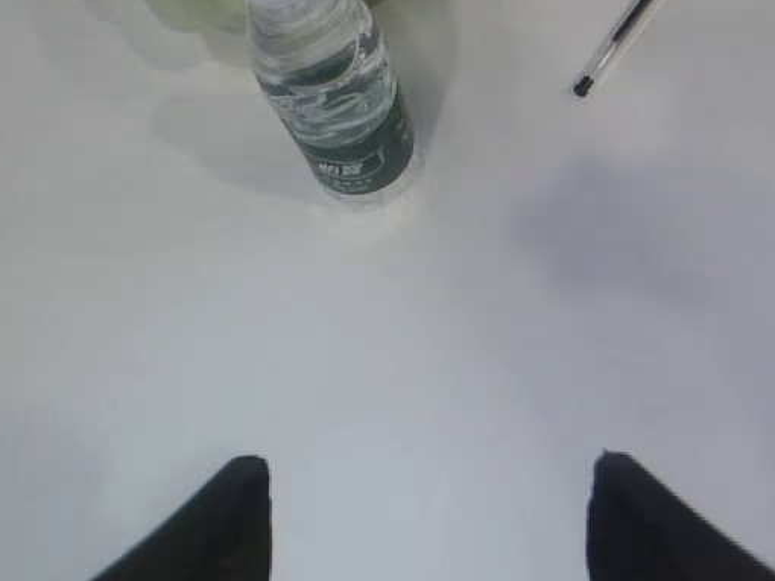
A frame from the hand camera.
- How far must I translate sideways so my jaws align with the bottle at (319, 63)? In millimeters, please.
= left: 41
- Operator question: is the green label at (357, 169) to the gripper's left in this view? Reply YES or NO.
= YES
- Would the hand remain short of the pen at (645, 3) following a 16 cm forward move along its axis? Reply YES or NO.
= YES
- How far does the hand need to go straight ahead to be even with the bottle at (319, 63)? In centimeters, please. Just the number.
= 21.2
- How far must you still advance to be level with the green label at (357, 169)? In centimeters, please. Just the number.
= 27.0
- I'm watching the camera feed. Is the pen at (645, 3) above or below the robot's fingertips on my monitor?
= above
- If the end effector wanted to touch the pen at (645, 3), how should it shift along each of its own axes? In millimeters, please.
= right: 128, up: 83, forward: 367
